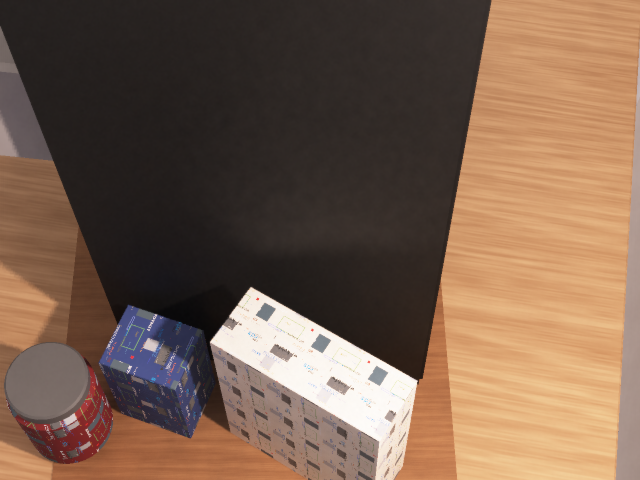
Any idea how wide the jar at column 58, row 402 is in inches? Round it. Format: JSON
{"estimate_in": 3}
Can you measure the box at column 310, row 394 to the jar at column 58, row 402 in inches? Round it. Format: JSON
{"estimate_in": 10}
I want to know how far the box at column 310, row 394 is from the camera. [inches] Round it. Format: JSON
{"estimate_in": 34}
